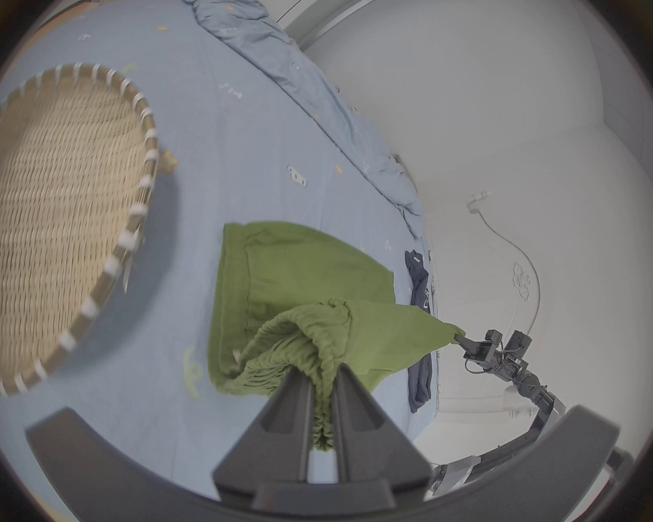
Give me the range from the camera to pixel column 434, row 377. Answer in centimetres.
78 centimetres
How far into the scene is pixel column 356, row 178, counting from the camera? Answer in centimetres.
57 centimetres
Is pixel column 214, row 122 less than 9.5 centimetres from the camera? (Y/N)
N
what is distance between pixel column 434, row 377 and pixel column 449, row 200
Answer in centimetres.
129 centimetres
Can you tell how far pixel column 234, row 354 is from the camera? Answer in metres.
0.17 metres
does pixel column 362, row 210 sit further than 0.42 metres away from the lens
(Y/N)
Y
